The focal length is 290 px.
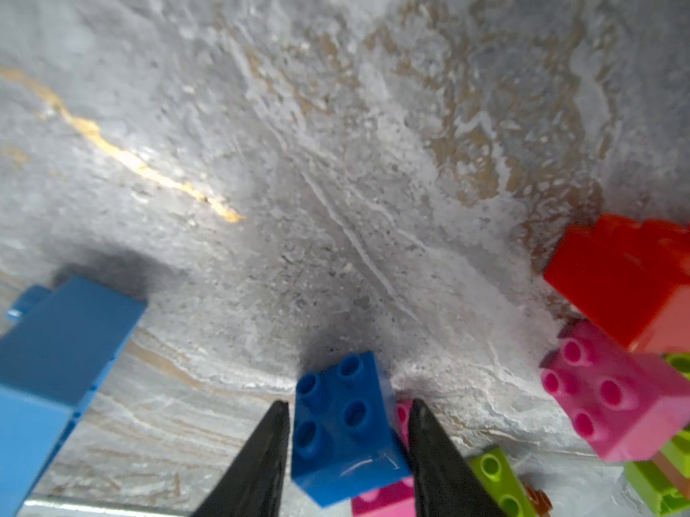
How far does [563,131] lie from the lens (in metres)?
0.074

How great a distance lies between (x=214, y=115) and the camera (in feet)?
0.212

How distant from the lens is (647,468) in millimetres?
145

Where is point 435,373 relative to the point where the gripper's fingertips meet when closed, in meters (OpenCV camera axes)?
(0.034, -0.006, 0.019)

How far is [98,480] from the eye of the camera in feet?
0.406

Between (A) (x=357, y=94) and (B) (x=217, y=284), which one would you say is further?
(B) (x=217, y=284)

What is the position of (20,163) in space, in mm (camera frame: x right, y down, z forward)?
(-72, -20, 66)

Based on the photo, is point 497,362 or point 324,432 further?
point 497,362

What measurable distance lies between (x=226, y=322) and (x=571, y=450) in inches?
7.60

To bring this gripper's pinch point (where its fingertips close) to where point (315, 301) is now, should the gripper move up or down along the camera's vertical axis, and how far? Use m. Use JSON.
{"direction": "up", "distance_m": 0.036}

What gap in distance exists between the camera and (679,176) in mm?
84

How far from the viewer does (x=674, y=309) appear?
65 millimetres

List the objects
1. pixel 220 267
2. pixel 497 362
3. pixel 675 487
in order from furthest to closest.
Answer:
pixel 675 487, pixel 497 362, pixel 220 267

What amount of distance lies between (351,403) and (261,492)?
0.031 metres

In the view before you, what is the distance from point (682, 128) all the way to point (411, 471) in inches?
4.66

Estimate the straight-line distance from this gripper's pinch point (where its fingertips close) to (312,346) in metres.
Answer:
0.025

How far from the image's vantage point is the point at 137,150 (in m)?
0.067

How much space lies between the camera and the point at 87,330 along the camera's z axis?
0.072 meters

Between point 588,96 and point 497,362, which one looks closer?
point 588,96

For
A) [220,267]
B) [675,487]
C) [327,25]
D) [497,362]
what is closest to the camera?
[327,25]

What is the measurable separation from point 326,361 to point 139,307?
0.198 feet

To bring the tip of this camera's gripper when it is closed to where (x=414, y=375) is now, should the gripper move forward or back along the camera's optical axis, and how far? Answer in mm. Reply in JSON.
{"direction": "forward", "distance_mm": 19}

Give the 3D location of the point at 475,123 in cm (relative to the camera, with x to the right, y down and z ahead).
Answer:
(3.3, -3.1, 7.1)

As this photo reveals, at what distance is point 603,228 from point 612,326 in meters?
0.026

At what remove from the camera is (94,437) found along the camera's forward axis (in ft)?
0.366

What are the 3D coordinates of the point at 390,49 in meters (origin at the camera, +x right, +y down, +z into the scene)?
(0.010, -0.042, 0.062)
